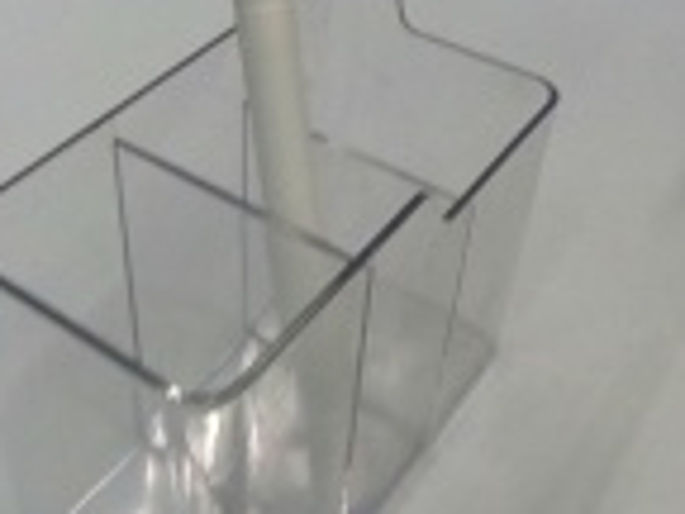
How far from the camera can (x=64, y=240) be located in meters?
0.202

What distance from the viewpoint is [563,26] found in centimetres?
42.7

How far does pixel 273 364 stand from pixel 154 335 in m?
0.095

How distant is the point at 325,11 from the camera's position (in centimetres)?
25.1

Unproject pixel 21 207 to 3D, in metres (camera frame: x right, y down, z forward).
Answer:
(-0.060, -0.009, 0.188)

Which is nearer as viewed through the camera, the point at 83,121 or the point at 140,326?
the point at 140,326

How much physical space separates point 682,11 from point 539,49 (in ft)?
0.232

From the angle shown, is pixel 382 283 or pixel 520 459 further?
pixel 520 459

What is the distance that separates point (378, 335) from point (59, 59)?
246 mm

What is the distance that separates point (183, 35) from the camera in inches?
16.30

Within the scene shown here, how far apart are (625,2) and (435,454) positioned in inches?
9.94

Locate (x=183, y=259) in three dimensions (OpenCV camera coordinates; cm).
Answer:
(-3.8, 0.0, 24.2)

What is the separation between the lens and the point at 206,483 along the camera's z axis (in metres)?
0.170

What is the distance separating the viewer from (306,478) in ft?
0.655

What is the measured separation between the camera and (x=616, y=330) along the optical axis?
0.307m

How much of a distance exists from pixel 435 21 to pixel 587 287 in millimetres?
155

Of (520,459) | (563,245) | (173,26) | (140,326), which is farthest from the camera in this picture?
(173,26)

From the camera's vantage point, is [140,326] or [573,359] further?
[573,359]

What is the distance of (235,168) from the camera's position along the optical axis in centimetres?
24.7

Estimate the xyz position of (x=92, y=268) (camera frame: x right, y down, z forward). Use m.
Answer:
(-0.052, 0.002, 0.214)

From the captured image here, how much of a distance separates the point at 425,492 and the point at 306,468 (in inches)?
2.97

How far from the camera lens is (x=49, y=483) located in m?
0.206

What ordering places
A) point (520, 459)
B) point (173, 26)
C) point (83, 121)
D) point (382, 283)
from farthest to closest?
point (173, 26)
point (83, 121)
point (520, 459)
point (382, 283)
